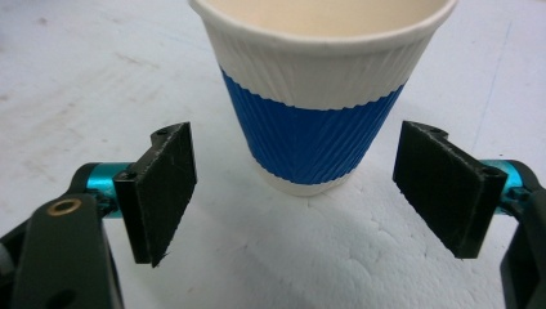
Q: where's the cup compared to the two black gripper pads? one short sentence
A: the cup is standing just beyond the gap between the two black gripper pads.
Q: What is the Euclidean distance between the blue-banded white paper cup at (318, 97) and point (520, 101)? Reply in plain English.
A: Roughly 17 cm in a straight line.
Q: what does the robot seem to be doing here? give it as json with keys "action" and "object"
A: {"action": "reaching to grasp", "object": "paper cup"}
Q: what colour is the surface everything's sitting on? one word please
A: white
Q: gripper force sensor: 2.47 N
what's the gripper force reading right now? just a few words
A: 2.47 N
